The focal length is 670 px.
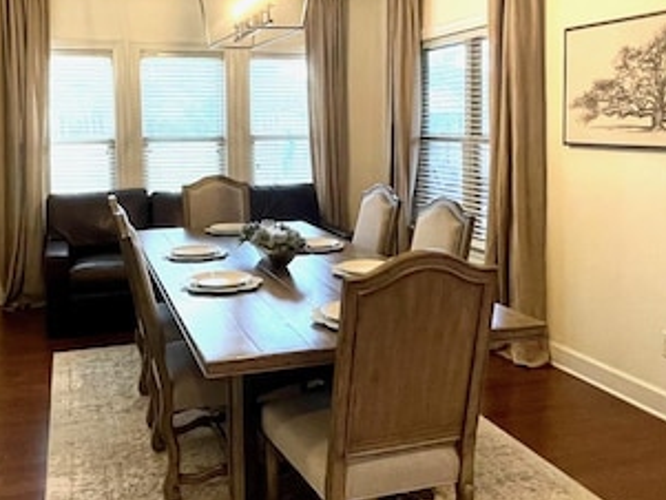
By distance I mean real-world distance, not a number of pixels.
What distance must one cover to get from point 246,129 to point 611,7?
10.2 ft

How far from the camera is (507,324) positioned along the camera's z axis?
7.58 feet

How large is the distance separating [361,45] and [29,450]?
427 cm

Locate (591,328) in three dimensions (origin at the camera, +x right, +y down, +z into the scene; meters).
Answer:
(1.38, 0.39, 3.85)

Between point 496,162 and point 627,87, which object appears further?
point 496,162

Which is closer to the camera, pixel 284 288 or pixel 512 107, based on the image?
pixel 284 288

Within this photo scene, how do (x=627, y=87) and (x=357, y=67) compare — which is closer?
(x=627, y=87)

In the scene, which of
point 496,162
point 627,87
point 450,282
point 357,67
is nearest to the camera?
point 450,282

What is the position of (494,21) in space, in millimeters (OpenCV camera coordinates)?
(978, -1408, 4001)

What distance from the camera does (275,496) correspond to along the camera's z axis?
2.49m

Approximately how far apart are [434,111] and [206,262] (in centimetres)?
268

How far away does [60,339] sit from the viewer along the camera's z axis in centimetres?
444

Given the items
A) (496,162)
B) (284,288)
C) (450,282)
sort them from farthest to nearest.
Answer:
(496,162), (284,288), (450,282)

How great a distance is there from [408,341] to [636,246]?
2046 mm

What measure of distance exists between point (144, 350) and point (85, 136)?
2.82 meters

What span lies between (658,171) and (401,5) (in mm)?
2587

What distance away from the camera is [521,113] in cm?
388

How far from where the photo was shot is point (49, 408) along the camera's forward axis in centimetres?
339

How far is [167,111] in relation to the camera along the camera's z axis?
5.38 meters

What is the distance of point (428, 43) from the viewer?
16.7ft

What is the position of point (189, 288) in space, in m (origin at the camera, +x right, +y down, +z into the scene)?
(-0.59, 0.15, 2.68)

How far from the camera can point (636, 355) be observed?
359 cm

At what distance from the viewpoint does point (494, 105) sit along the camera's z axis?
407 cm
